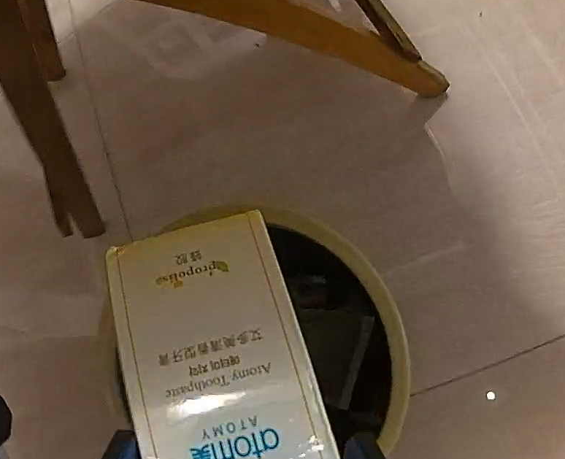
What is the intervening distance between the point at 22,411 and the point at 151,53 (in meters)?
0.644

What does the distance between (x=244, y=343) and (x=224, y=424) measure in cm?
2.2

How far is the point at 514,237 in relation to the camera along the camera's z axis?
48.7 centimetres

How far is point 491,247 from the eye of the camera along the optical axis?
0.492 meters

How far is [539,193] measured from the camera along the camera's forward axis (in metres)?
0.487

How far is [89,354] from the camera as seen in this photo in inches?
23.92

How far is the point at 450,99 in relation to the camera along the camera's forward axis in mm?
533

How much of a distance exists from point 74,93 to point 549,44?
0.743m

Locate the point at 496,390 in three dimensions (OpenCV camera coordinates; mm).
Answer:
(258, 176, 461)

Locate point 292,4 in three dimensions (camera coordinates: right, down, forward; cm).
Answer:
(1.0, -16.7, 30.0)

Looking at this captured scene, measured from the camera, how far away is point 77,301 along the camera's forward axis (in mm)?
628

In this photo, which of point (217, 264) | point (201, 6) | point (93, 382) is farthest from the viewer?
point (93, 382)

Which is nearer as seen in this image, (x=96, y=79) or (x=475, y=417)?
(x=475, y=417)

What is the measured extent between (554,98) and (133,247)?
1.907ft

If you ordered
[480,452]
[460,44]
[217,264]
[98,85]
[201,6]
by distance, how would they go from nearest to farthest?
[217,264], [201,6], [480,452], [460,44], [98,85]

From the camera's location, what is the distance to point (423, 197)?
1.712 feet

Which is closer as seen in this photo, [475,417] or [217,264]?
[217,264]

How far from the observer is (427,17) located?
558 millimetres

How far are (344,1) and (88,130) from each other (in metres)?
0.442

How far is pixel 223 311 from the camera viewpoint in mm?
118

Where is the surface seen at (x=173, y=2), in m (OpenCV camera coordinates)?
(-0.064, -0.149, 0.254)

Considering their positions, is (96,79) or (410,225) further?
(96,79)

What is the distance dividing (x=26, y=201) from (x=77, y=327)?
255 mm
